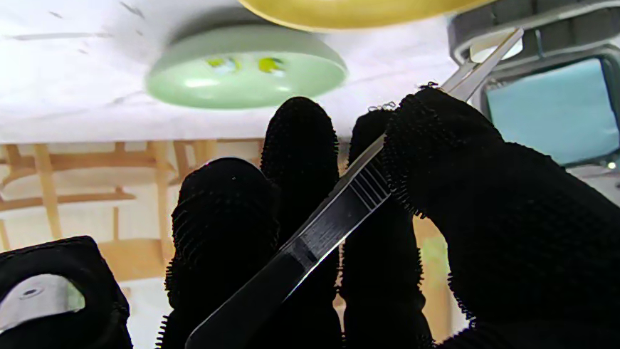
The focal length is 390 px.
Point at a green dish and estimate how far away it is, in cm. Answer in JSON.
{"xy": [224, 78], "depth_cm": 21.0}
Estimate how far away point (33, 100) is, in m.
0.244
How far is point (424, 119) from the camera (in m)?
0.083
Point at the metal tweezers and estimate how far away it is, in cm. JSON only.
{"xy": [218, 338], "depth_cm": 8.9}
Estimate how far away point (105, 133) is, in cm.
35.9
